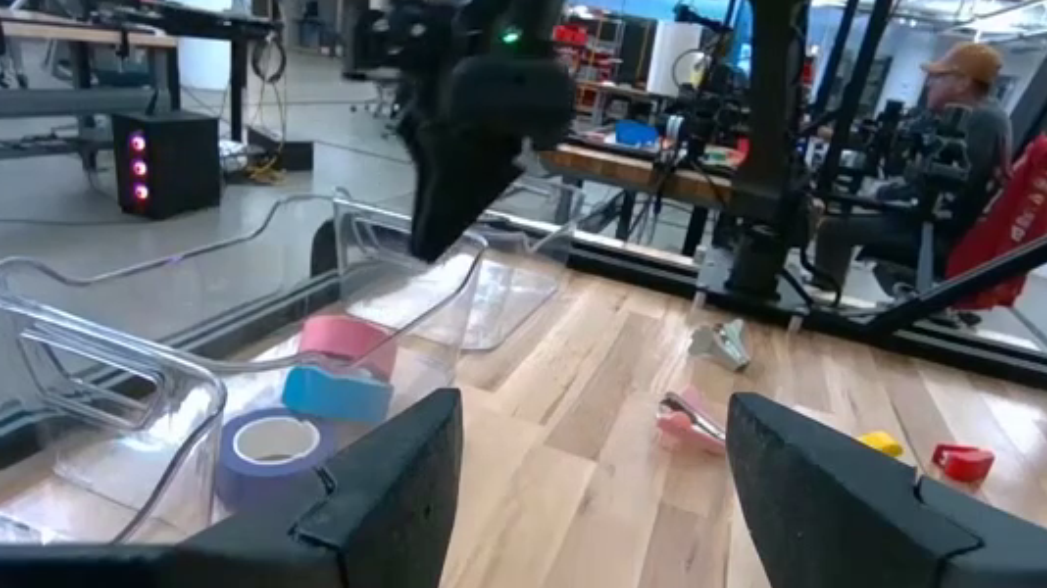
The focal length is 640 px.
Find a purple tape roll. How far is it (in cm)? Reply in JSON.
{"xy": [277, 443], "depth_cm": 33.4}
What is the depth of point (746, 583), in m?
0.34
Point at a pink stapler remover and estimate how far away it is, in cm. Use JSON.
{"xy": [687, 424], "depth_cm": 46.3}
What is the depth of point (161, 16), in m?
3.58
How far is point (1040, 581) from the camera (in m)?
0.05
